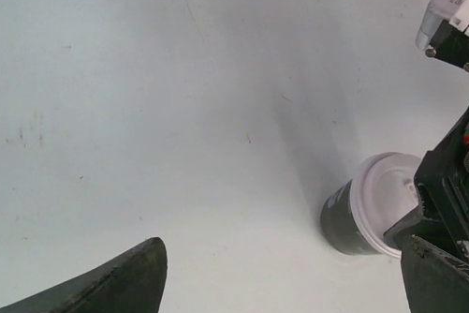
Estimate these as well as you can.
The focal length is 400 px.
- Should the end effector go left or right so it's aligned with the white lid located at <383, 194>?
= right
